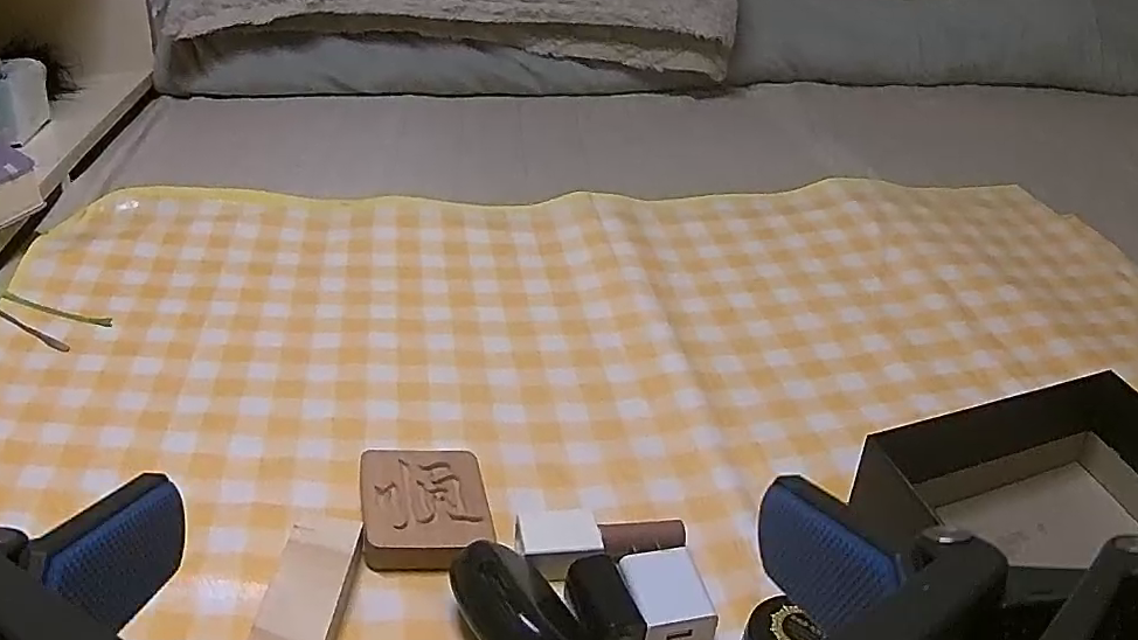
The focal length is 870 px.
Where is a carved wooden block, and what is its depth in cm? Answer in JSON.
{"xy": [424, 499], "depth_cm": 44.4}
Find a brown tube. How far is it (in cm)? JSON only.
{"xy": [664, 530], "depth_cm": 43.4}
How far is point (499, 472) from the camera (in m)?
0.50
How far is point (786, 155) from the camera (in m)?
0.93
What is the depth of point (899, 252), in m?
0.71
